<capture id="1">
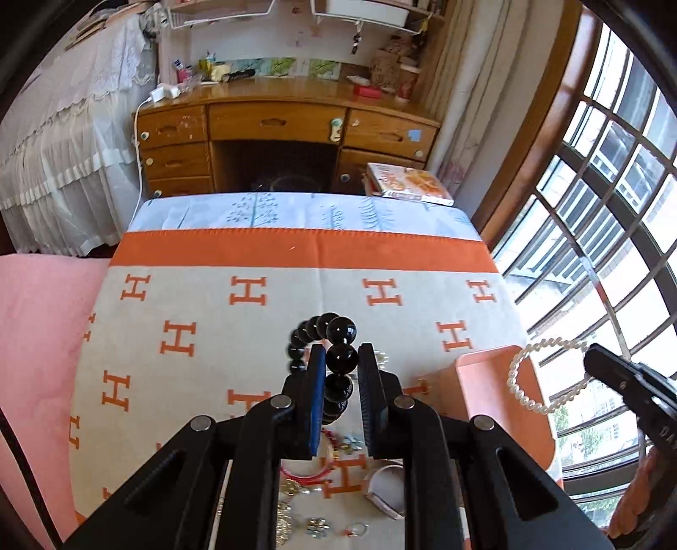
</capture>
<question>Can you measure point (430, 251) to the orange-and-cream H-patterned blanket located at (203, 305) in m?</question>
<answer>0.347</answer>
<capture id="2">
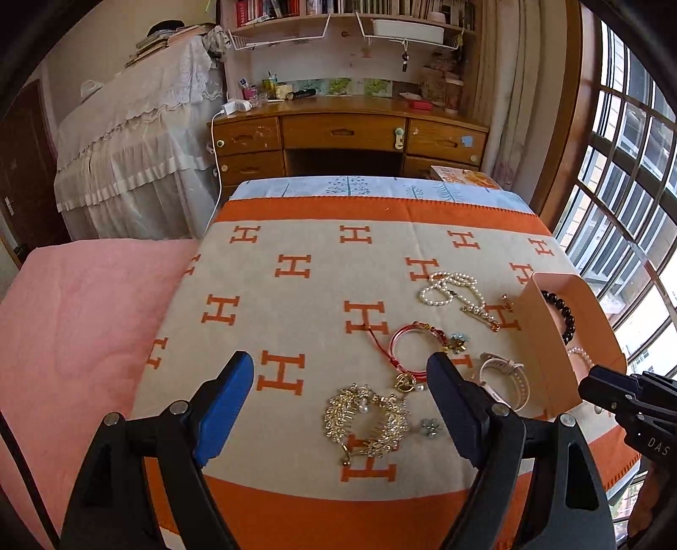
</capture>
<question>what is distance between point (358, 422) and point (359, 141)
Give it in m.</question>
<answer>0.983</answer>
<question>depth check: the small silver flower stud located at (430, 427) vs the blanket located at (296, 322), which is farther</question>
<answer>blanket</answer>
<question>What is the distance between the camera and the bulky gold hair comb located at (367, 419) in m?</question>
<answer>0.210</answer>
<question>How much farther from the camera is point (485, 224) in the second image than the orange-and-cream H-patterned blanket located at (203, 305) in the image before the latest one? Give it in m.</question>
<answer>0.113</answer>
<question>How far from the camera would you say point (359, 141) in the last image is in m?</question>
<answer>0.904</answer>
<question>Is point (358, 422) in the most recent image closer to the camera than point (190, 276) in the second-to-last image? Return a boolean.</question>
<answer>True</answer>
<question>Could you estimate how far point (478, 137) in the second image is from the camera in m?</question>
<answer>0.798</answer>
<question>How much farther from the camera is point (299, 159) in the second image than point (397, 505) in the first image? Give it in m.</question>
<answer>0.844</answer>
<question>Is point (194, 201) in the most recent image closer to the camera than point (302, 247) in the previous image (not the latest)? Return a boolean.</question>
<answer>False</answer>
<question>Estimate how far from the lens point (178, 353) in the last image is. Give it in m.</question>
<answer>0.252</answer>
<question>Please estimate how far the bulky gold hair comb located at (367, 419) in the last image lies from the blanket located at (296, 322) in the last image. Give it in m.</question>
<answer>0.129</answer>
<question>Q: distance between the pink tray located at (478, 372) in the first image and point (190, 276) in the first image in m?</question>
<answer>0.399</answer>
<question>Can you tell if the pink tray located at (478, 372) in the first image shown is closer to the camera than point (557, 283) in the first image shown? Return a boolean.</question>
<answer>True</answer>
